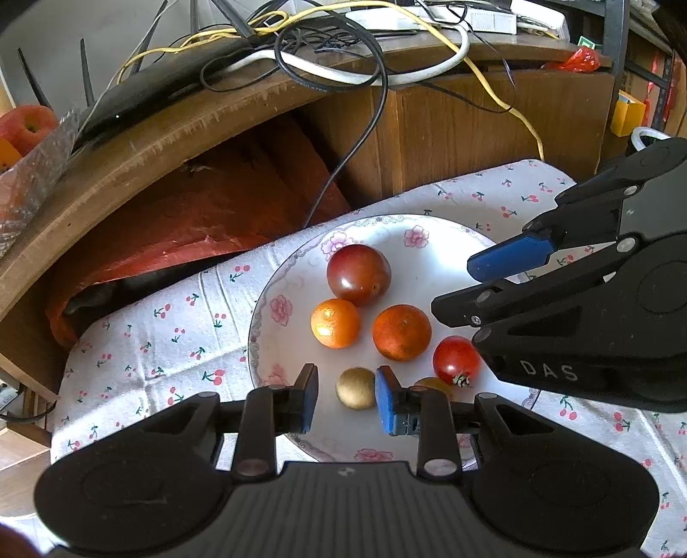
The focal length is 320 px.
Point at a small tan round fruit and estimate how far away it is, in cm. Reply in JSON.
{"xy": [355, 387], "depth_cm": 16.8}
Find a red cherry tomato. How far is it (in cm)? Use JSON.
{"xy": [456, 361], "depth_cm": 16.5}
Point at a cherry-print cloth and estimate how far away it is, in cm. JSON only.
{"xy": [163, 326], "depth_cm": 23.9}
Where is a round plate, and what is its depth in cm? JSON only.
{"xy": [275, 309], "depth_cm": 21.0}
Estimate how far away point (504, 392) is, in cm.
16.1
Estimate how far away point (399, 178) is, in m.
0.27
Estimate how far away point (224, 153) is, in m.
0.29
